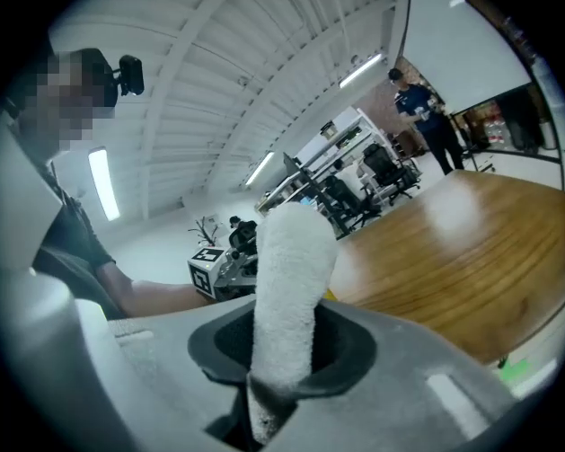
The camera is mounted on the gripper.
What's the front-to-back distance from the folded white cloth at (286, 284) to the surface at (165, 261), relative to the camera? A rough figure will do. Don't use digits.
One hundred ninety-nine centimetres.
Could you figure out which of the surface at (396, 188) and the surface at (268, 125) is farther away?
The surface at (268, 125).
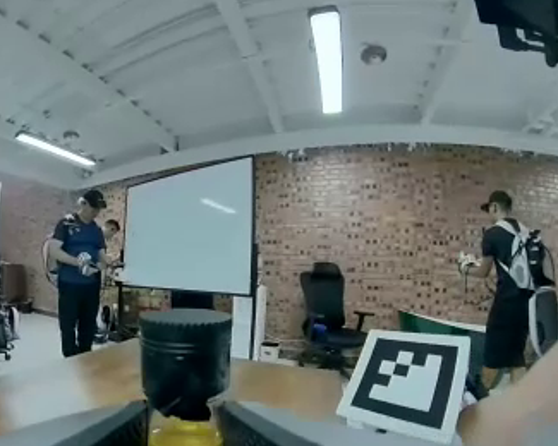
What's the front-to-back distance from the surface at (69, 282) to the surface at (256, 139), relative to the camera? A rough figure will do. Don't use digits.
One hundred ninety-three centimetres.
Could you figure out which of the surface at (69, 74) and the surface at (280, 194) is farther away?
The surface at (280, 194).
